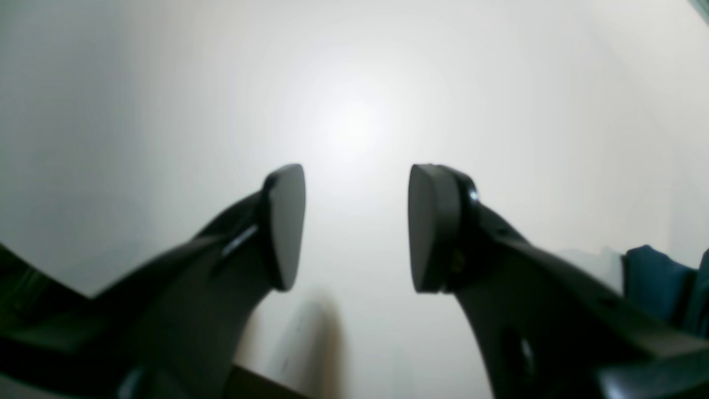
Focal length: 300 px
Is the spot at column 419, row 310 at a shallower depth than the spot at column 358, row 132? Answer in JSON.
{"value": true}
camera to the T-shirt near column 659, row 282 distance pls
(in cm) Answer in JSON.
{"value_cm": 21.9}
Which of these two is further from the camera: the spot at column 240, row 377, the spot at column 566, row 250? Answer in JSON.
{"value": "spot at column 566, row 250"}
Give me the range from the camera to the spot at column 373, row 227. (in cm) Answer in JSON.
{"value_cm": 20.6}
What depth does the camera see the spot at column 150, row 119 at? (in cm) Answer in JSON.
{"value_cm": 19.8}
